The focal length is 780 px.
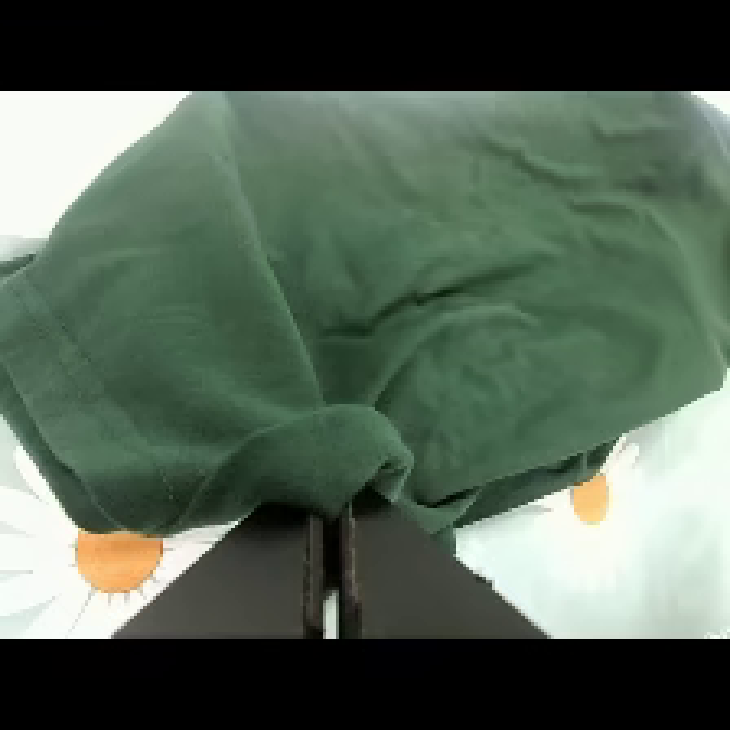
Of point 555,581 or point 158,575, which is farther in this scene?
point 555,581

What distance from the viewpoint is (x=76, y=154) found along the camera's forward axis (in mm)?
340

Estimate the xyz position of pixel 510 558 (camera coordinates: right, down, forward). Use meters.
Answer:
(0.101, 0.108, 0.466)

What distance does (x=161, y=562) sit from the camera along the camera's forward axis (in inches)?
13.54

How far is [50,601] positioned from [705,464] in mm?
479

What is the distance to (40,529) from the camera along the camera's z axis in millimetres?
318

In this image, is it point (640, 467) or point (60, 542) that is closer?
point (60, 542)

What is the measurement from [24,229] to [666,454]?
1.486 feet

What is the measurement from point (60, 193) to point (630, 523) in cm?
41.5

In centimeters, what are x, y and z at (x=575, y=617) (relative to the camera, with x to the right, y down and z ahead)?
(14.8, 15.2, 49.3)

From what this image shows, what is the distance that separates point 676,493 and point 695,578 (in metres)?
0.064

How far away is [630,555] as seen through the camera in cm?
53.1

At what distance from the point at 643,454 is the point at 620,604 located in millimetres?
105

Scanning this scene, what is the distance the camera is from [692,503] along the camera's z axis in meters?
0.577

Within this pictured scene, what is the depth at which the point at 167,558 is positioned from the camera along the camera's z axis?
0.346 metres

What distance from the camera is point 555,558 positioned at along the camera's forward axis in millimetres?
489

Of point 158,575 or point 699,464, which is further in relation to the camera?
point 699,464

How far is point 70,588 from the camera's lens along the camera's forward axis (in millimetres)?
322

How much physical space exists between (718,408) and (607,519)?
0.161 metres

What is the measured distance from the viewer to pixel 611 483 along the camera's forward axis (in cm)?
52.6

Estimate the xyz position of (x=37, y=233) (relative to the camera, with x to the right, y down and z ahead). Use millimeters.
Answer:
(-127, -61, 329)
